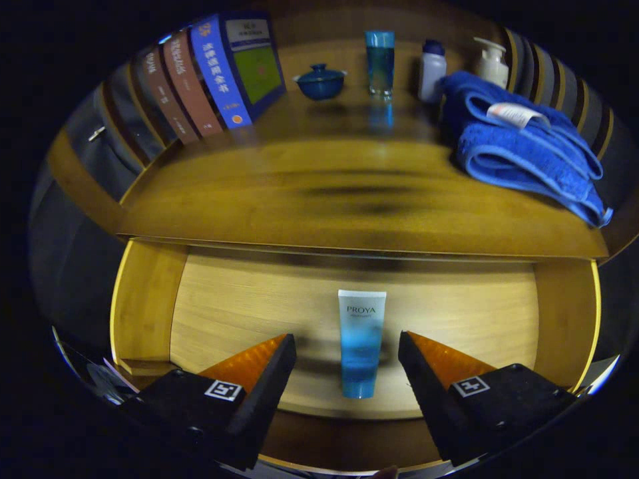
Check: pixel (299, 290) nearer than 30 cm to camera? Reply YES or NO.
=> YES
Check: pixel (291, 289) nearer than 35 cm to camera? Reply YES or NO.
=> YES
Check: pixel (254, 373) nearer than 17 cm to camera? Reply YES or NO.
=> YES
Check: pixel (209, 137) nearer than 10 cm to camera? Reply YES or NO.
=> NO
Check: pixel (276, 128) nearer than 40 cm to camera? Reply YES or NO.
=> YES
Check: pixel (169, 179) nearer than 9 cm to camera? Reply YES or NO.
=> NO
